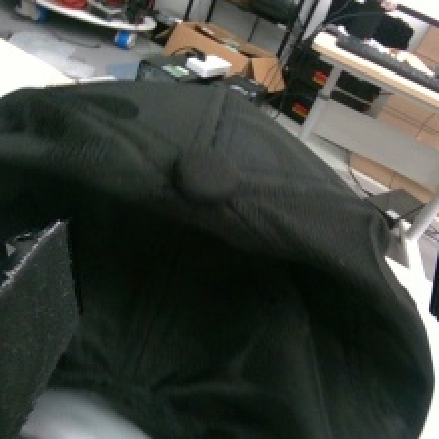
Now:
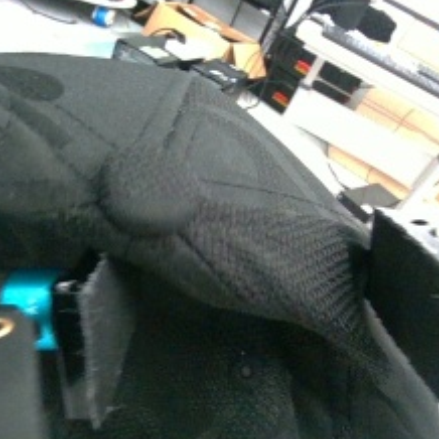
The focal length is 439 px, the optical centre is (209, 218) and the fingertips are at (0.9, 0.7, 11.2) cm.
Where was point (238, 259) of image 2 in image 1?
[265, 219]
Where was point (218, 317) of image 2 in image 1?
[250, 267]
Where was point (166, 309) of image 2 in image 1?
[215, 262]
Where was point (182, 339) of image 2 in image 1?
[223, 285]
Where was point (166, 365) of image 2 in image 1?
[213, 304]
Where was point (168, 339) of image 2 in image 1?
[212, 286]
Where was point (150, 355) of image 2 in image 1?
[200, 298]
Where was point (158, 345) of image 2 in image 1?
[207, 290]
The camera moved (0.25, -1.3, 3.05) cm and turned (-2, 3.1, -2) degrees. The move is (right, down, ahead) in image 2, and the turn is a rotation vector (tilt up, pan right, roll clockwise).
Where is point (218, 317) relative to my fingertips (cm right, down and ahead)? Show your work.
Match in image 1: (250, 267)
Lens distortion: small
Corrected for the turn = (250, 267) rotated by (2, -3.1, 2) degrees = (225, 252)
Shift in y = 252 - 317 = -65 px
Pixels from centre = 252 - 218 = 34 px
Depth = (focal length * move down - pixels from centre * move ahead) / shift = (439 * (-1.3) - 34 * 3.05) / (-65) = (-570.7 - 103.7) / (-65) = -674.4 / (-65) = 10.4 cm
Right of the camera = (x - centre x) * depth / focal length = (218 - 209) * 10.4 / 439 = 0.2 cm
Down from the camera = (y - centre y) * depth / focal length = (317 - 218) * 10.4 / 439 = 2.3 cm
From the fingertips = (right, down, depth) - fingertips = (0.2, 2.3, 10.4) - (0.9, 0.7, 11.2) = (-0.7, 1.6, -0.8) cm
Between the fingers? maybe
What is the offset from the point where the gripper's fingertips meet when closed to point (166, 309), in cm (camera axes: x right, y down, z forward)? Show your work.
Match in image 1: (215, 262)
Lens distortion: small
Corrected for the turn = (215, 262) rotated by (2, -3.1, 2) degrees = (190, 246)
Shift in y = 246 - 309 = -63 px
Pixels from centre = 246 - 218 = 28 px
Depth = (focal length * move down - pixels from centre * move ahead) / shift = (439 * (-1.3) - 28 * 3.05) / (-63) = (-570.7 - 85.4) / (-63) = -656.1 / (-63) = 10.4 cm
Right of the camera = (x - centre x) * depth / focal length = (166 - 209) * 10.4 / 439 = -1.0 cm
Down from the camera = (y - centre y) * depth / focal length = (309 - 218) * 10.4 / 439 = 2.2 cm
From the fingertips = (right, down, depth) - fingertips = (-1.0, 2.2, 10.4) - (0.9, 0.7, 11.2) = (-1.9, 1.5, -0.8) cm
Between the fingers? maybe
